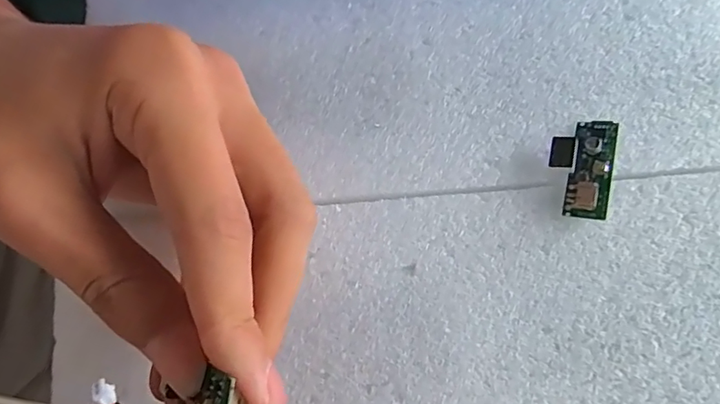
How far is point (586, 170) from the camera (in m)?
0.173
